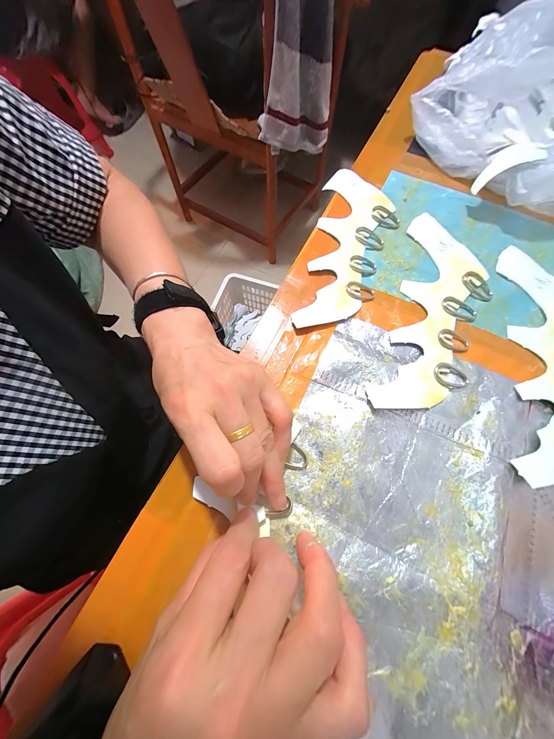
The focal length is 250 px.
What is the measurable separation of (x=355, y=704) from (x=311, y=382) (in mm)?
169

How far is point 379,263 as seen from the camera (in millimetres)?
265

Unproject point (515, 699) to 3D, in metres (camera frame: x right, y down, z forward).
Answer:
(0.139, 0.192, 0.148)

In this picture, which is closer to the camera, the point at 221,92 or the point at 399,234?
the point at 399,234

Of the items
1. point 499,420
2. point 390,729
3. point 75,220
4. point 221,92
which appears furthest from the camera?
point 221,92

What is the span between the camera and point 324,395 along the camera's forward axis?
0.22 meters

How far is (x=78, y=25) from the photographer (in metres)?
1.00

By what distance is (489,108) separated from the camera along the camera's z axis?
0.32 m

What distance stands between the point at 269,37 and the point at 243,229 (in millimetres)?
656

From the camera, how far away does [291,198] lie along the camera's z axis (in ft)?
5.03

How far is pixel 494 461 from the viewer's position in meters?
0.19

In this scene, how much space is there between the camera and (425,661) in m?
0.15

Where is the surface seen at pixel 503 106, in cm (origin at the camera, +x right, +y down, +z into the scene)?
(27.3, -31.8, 30.8)

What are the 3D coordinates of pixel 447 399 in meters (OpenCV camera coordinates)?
(0.141, 0.025, 0.211)

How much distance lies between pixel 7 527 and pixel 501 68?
0.59m

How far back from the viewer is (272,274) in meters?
1.26

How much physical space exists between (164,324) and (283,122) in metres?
0.86

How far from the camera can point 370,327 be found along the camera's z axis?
0.776 feet

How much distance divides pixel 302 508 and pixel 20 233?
0.901 feet

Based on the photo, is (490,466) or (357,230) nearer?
(490,466)

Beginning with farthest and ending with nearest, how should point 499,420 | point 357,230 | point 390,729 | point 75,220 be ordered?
point 357,230 → point 75,220 → point 499,420 → point 390,729

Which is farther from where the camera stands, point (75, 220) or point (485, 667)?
point (75, 220)

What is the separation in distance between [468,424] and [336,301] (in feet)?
0.49
